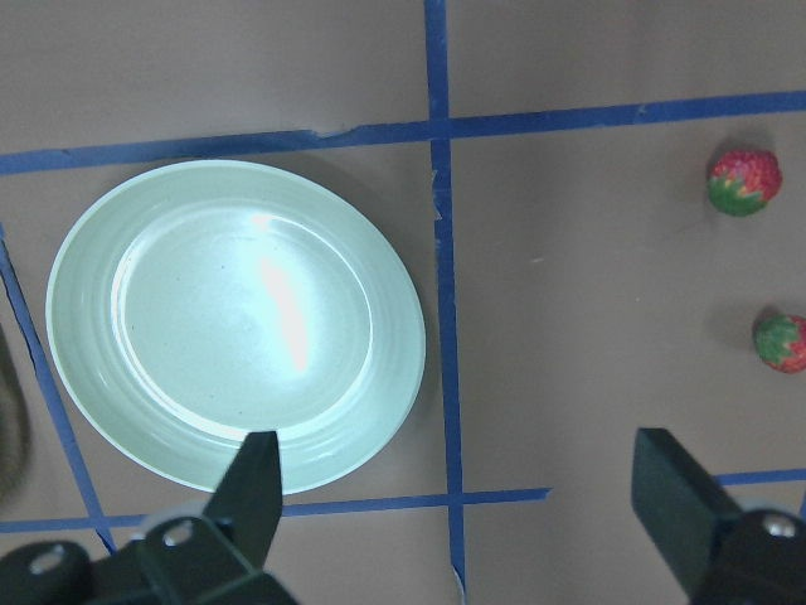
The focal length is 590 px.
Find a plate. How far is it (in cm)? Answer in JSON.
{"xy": [228, 301], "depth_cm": 32.1}
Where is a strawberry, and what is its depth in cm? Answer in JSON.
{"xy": [746, 177], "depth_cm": 27.7}
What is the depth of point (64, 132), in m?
0.289
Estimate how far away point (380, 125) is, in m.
0.290
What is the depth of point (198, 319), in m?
0.325
